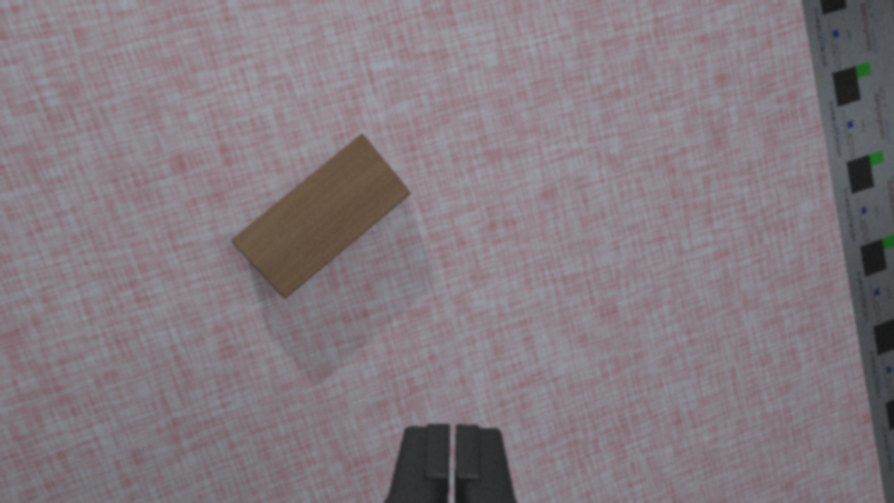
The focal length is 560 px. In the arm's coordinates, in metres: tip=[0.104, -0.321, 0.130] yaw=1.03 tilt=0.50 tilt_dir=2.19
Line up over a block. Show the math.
Block: at (321, 217)
Spot straight below the gripper: (389, 306)
Gap right in the picture ≈ -0.032 m
Gap up in the picture ≈ 0.048 m
Picture right, in the arm's axes = (cos(yaw), sin(yaw)) = (cos(1.03), sin(1.03)) = (0.515, 0.857)
Picture up, in the arm's axes = (-sin(yaw), cos(yaw)) = (-0.857, 0.515)
Move = gap right · picture right + gap up · picture up = -0.032 · (0.515, 0.857) + 0.048 · (-0.857, 0.515) = (-0.058, -0.003) m
Target = tip + move = (0.104, -0.321) + (-0.058, -0.003) = (0.046, -0.324) m
Distance to move = √((-0.058)² + (-0.003)²) = 0.058 m
Lined up before moving (within 0.02 m)? 0.058 ≥ 0.02, so no
